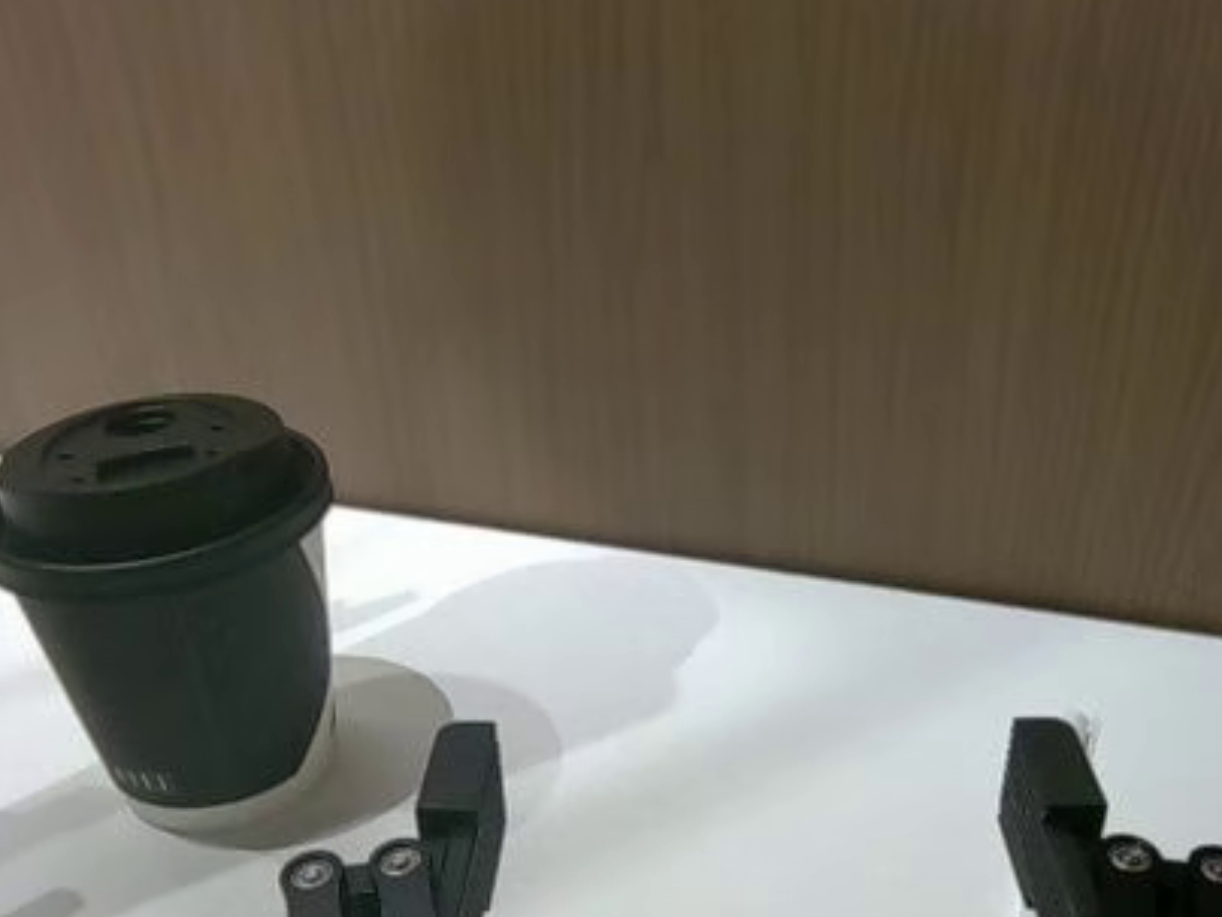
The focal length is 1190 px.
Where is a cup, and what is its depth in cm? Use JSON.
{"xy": [149, 528], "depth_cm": 28.4}
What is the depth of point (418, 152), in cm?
41.8
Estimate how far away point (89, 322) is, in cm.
50.3
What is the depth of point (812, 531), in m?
0.438
